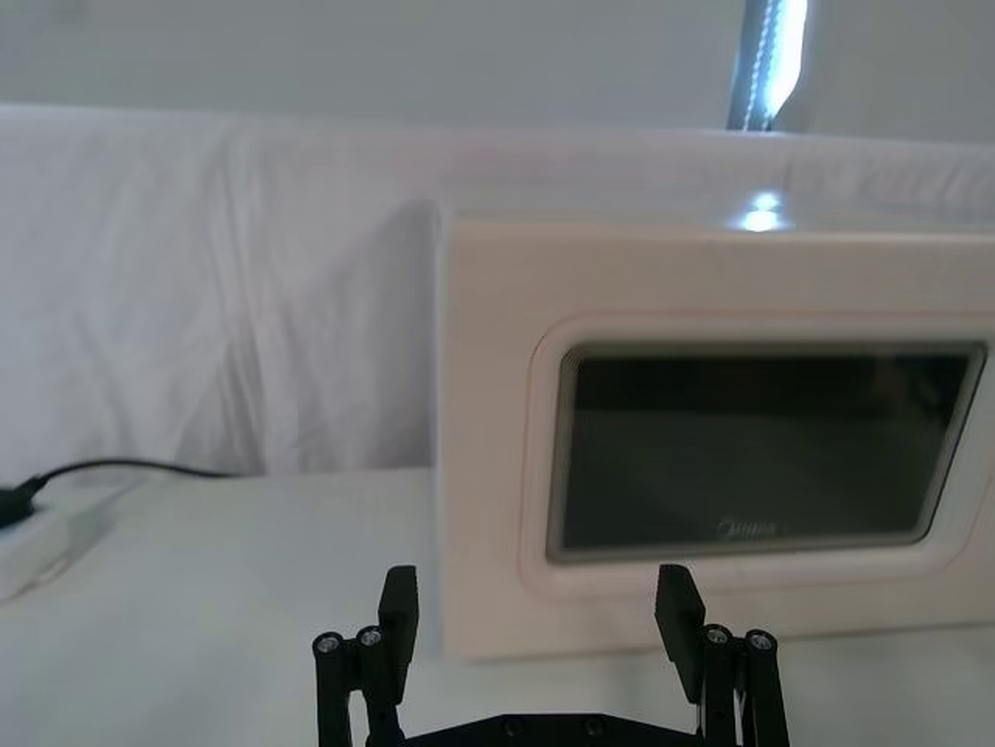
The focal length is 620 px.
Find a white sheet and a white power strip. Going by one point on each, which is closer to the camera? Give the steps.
White sheet: pixel (215, 279), depth ≈ 54.0 cm
White power strip: pixel (36, 543), depth ≈ 40.4 cm
Compare the depths: 40.4 < 54.0
Closer: white power strip
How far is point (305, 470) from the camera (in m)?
0.615
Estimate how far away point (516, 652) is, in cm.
33.9
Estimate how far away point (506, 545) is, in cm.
31.3
